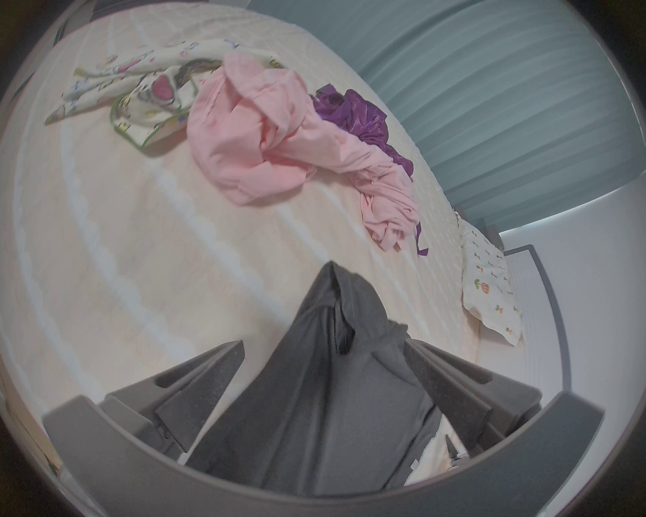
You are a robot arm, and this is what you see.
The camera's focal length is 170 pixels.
distance from the spot at pixel (168, 211) to the spot at pixel (443, 312) (cm)? Answer in JSON.
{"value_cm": 55.7}

If I'm looking through this camera, how far away is the spot at pixel (225, 198) (cm)? Answer in JSON.
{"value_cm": 14.1}

Please compute the straight-line distance between the spot at pixel (410, 266) and the spot at pixel (349, 370). In cm, please. Answer in JSON.
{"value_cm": 23.3}

The spot at pixel (168, 211) — depth (cm)? Answer in JSON.
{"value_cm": 10.9}

Could you tell me how far apart the spot at pixel (238, 158) and the spot at pixel (225, 198) really are (cm)? Answer in JSON.
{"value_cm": 3.7}

Tell me which of the spot at pixel (410, 266) and the spot at pixel (368, 415) is more distant from the lens. Answer in JSON.
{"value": "spot at pixel (410, 266)"}

What distance separates the spot at pixel (443, 312) from the camera (cm)? Answer in JSON.
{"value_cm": 39.3}

